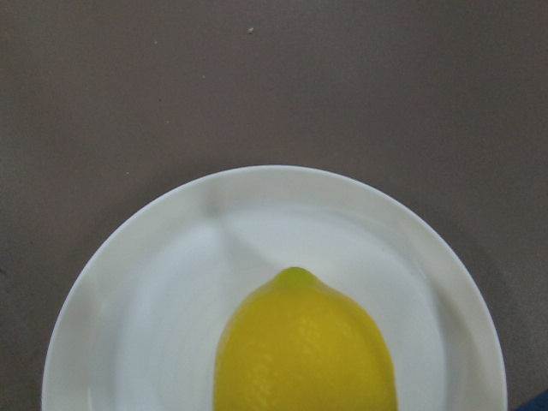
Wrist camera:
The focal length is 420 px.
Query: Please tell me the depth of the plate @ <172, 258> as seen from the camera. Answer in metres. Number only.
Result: 0.176
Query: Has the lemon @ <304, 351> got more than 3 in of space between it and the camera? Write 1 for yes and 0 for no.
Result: 1
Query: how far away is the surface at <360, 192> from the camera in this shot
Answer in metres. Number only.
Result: 0.170
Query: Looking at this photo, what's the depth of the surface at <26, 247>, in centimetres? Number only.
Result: 19.0
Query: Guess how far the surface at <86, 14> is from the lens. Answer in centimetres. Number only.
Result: 20.3
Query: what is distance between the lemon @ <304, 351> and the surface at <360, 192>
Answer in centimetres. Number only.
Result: 6.9
